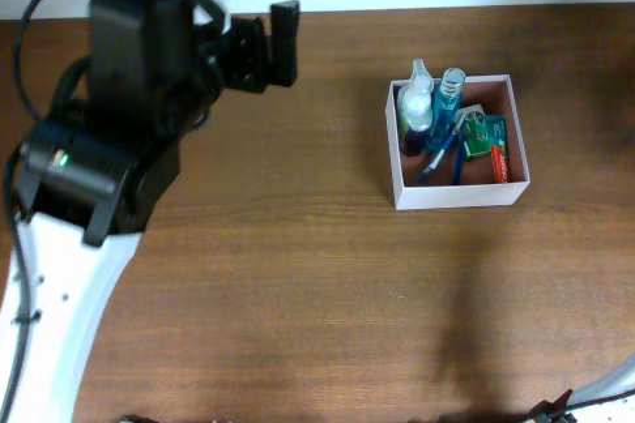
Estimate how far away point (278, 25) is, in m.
0.495
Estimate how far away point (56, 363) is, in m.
0.368
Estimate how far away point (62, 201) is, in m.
0.365
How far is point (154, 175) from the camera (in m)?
0.385
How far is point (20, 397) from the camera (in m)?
0.365
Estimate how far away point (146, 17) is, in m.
0.357
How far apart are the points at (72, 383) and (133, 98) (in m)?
0.192
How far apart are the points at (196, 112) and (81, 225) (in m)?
0.127
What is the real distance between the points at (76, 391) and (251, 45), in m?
0.287
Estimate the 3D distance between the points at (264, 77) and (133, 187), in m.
0.177
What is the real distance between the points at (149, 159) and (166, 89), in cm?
6.7
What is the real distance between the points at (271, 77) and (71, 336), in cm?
26.7
